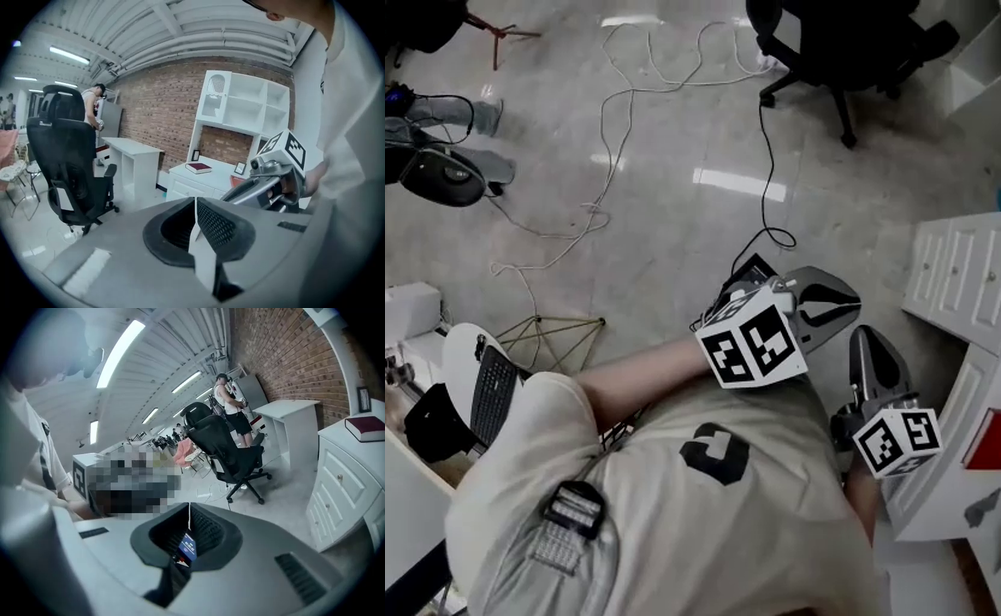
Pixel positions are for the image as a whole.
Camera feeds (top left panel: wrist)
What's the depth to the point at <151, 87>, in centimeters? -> 156.8 cm.
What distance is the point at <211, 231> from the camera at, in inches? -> 2.8 in.
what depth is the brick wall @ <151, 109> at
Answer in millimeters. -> 1592 mm.
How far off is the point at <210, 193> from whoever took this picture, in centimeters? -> 64.5 cm.
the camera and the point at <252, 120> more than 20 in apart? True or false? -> True.
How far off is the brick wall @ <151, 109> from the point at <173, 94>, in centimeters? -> 52.4 cm.
